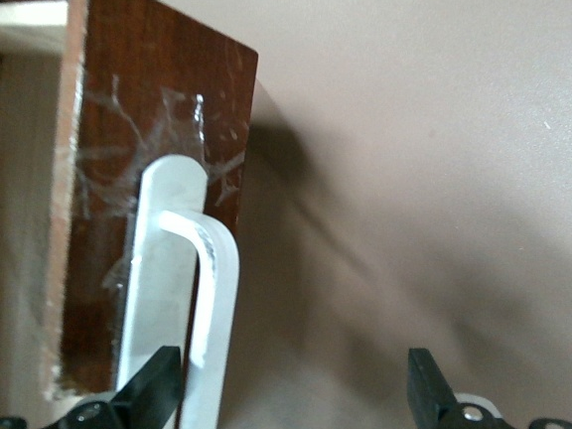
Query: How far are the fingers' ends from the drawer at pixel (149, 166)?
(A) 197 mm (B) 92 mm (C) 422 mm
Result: B
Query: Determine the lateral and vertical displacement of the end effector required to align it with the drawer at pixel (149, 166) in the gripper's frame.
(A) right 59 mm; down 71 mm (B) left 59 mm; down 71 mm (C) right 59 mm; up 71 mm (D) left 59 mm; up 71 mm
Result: D
